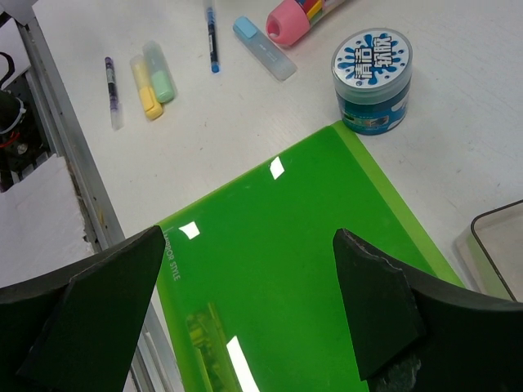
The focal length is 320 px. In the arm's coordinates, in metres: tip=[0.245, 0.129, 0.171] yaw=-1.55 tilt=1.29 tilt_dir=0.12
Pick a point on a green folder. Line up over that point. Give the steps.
Green folder: at (248, 273)
Going straight down, the gripper lands at: (309, 281)
Error right in the picture ≈ -0.059 m
Error up in the picture ≈ 0.010 m
Picture right, in the arm's axes = (cos(yaw), sin(yaw)) = (cos(-1.55), sin(-1.55)) = (0.021, -1.000)
Picture up, in the arm's axes = (-sin(yaw), cos(yaw)) = (1.000, 0.021)
Move = error right * picture right + error up * picture up = -0.059 * (0.021, -1.000) + 0.010 * (1.000, 0.021) = (0.009, 0.059) m
Target = tip + move = (0.245, 0.129) + (0.009, 0.059) = (0.254, 0.188) m
Length of the move = sqrt(0.009^2 + 0.059^2) = 0.060 m
Lined up already (within 0.02 m)? 0.060 >= 0.02, so no
